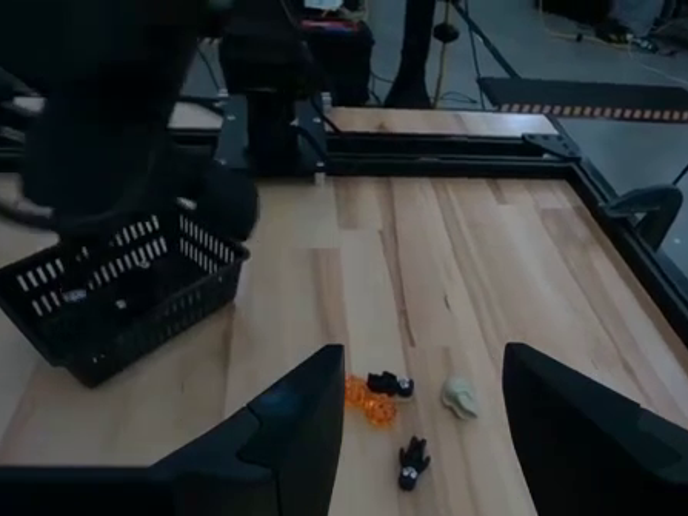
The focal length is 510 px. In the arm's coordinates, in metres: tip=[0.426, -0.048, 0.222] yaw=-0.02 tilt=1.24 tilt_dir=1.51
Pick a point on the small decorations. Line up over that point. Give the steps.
Small decorations: pixel (382, 410)
Spot straight below the gripper: below the picture
Gap right in the picture ~ 0.018 m
Gap up in the picture ~ 0.146 m
Picture right, in the arm's axes = (cos(yaw), sin(yaw)) = (cos(-0.02), sin(-0.02)) = (1.000, -0.020)
Picture up, in the arm's axes = (-sin(yaw), cos(yaw)) = (0.020, 1.000)
Move = gap right * picture right + gap up * picture up = 0.018 * (1.000, -0.020) + 0.146 * (0.020, 1.000) = (0.021, 0.146) m
Target = tip + move = (0.426, -0.048) + (0.021, 0.146) = (0.447, 0.098) m
Length of the move = sqrt(0.021**2 + 0.146**2) = 0.148 m
Already lined up (within 0.02 m)? 0.148 >= 0.02, so no
